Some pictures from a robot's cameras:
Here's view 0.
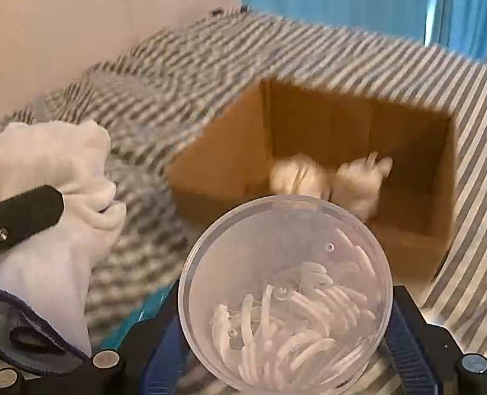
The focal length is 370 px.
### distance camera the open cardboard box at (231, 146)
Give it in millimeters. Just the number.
354

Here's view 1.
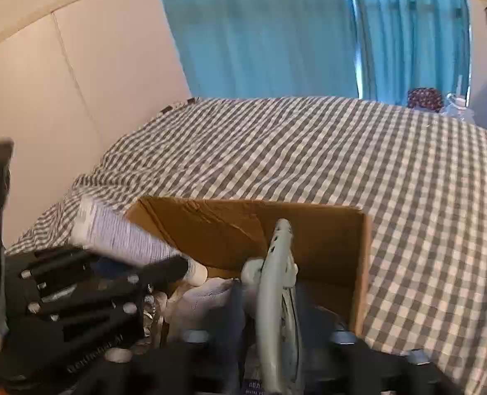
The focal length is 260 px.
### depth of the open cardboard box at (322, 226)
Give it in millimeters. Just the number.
176

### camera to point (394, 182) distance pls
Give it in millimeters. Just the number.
277

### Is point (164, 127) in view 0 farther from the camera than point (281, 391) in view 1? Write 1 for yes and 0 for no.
1

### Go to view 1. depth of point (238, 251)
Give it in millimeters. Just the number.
236

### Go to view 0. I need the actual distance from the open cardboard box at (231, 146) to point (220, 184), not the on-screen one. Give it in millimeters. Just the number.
39

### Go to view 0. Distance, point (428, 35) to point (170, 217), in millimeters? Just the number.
2234

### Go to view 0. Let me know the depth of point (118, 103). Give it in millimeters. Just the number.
525

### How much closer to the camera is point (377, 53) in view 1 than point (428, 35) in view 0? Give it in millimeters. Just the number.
391

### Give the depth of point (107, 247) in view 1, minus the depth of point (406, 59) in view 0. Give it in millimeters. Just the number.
-431

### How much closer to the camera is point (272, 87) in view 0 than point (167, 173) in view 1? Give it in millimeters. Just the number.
80

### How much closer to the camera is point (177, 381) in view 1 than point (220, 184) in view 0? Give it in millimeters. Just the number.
293

